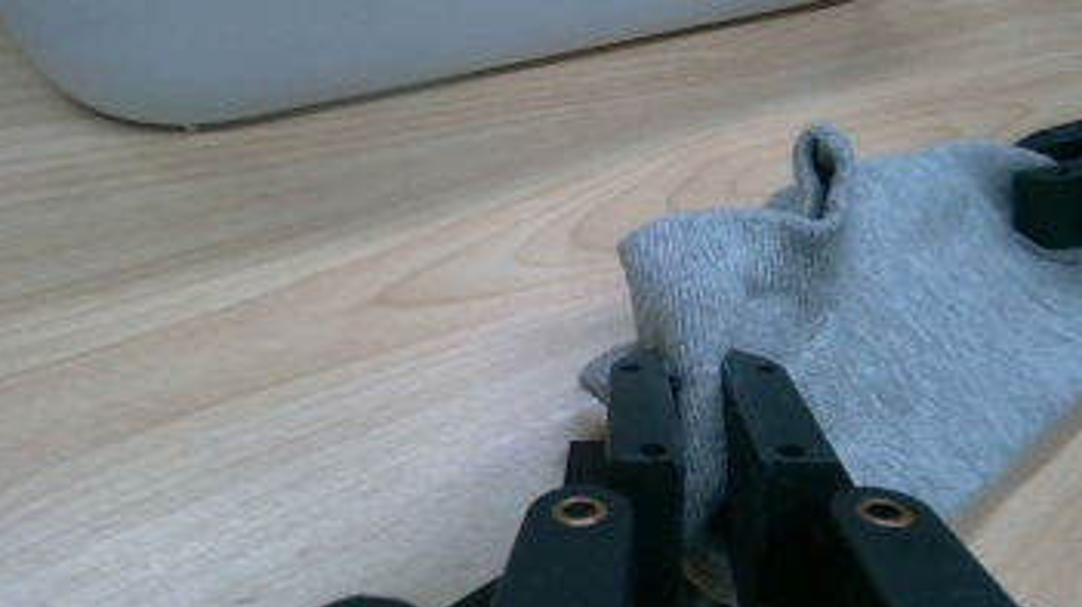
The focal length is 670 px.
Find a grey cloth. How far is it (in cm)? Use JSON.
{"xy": [944, 331], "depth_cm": 13.5}
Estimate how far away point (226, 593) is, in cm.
9.7
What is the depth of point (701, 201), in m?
0.176
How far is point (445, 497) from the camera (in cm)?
11.3
